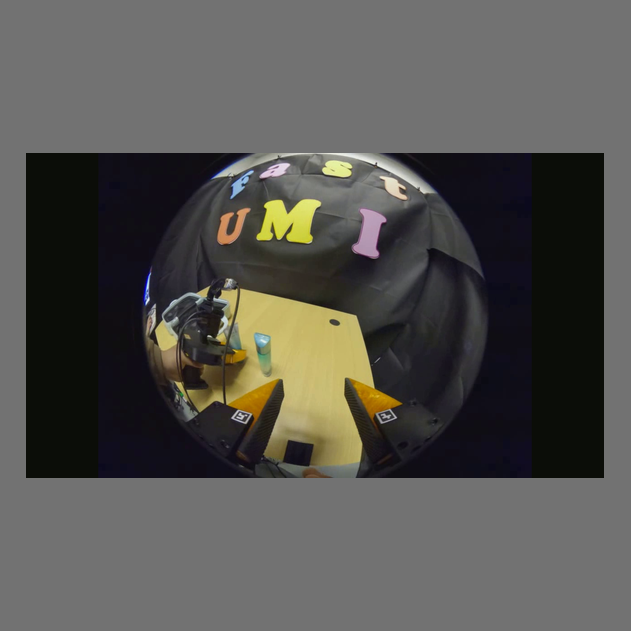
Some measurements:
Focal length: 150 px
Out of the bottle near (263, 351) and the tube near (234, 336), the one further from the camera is the tube.
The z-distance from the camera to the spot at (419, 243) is 55.9 centimeters.
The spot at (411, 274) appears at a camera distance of 65.0 centimeters.
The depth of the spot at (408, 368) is 71.0 centimeters.
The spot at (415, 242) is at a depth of 56.0 centimeters.
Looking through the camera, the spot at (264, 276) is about 77.1 centimeters away.
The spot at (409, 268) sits 64.1 centimeters from the camera.
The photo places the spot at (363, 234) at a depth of 57.6 centimeters.
